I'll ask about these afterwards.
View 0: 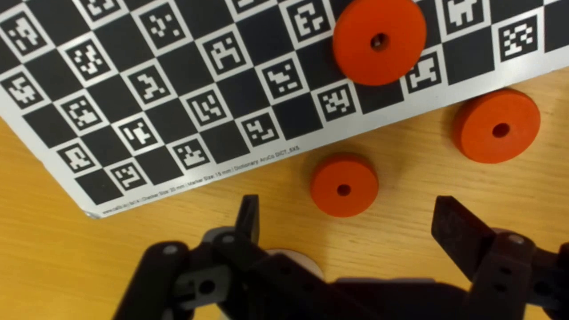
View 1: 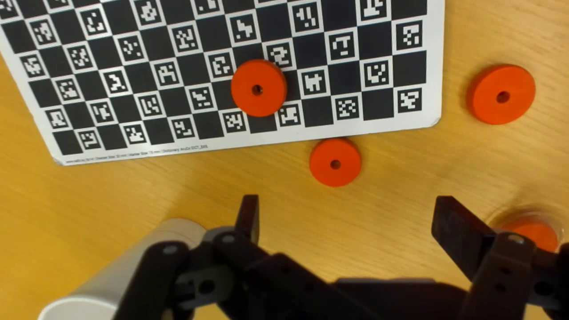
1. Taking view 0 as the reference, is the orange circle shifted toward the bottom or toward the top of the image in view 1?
toward the top
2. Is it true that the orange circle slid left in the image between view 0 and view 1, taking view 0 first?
yes
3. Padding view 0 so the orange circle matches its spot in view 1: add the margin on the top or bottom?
bottom
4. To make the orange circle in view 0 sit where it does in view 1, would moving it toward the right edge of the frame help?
no
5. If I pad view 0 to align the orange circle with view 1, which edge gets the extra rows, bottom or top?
bottom
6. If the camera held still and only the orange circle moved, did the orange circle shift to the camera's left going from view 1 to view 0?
no
